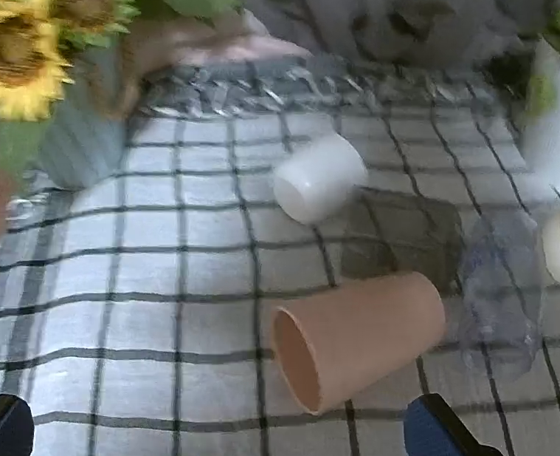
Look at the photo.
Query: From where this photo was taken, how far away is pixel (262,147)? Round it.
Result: 0.49m
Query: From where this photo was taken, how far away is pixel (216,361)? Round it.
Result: 0.32m
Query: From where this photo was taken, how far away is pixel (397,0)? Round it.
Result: 0.48m
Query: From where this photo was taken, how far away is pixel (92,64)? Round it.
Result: 0.35m
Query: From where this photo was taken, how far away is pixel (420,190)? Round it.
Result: 0.45m
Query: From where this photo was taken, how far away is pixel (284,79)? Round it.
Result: 0.54m
